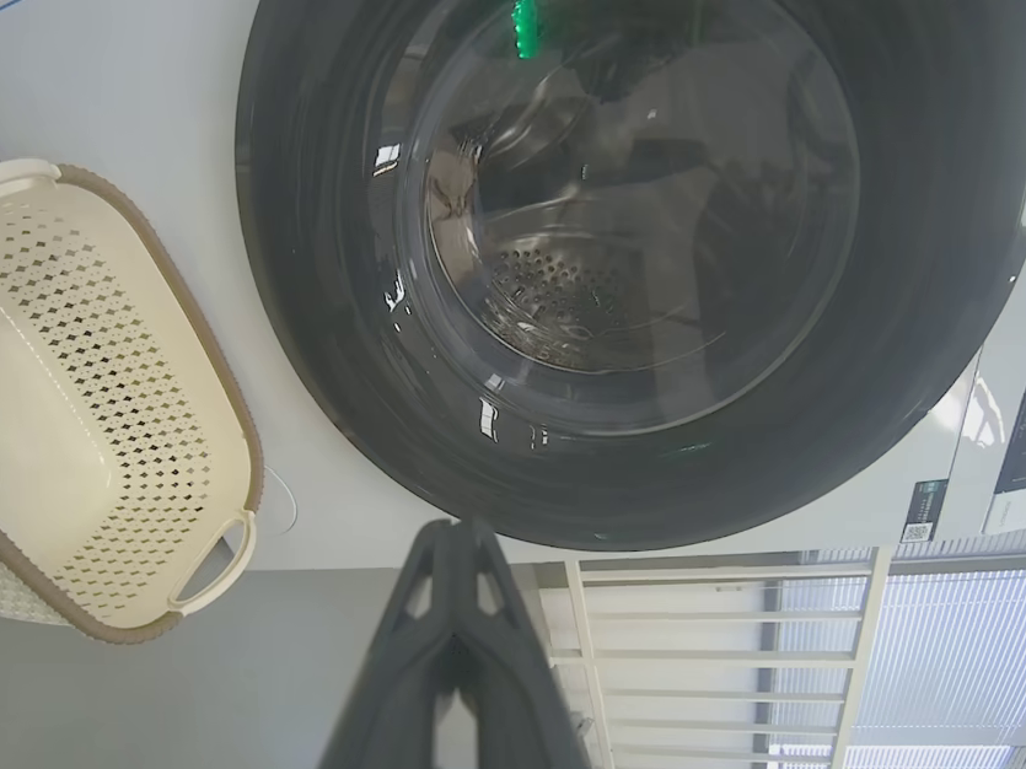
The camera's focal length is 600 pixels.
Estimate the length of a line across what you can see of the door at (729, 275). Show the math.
True size ≈ 44.7 cm
Opposite edges: (254, 275), (1011, 275)
Size in pixels = 1011 − 254 = 757 px
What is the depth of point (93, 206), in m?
0.379
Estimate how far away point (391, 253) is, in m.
0.411
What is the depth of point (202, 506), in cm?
49.9
